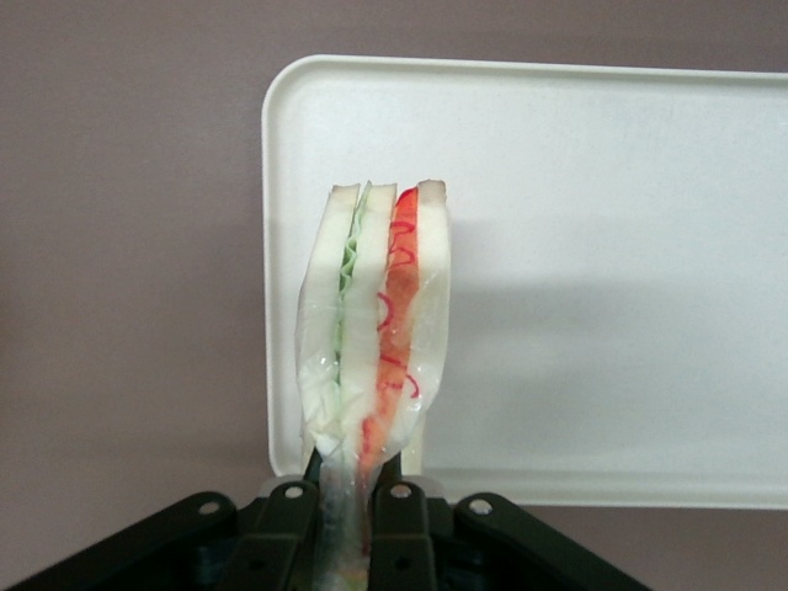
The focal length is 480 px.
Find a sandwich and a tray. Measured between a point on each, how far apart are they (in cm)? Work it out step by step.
Sandwich: at (368, 319), depth ≈ 13.2 cm
Tray: at (591, 271), depth ≈ 29.0 cm
Gap across the image ≈ 12.8 cm
Depth gap = 29.0 - 13.2 = 15.8 cm
Distance = √(gap across the image² + depth gap²) = √(12.8² + 15.8²) = 20.3 cm
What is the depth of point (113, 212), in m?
0.282
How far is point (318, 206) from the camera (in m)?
0.281
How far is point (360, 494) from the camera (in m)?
0.119
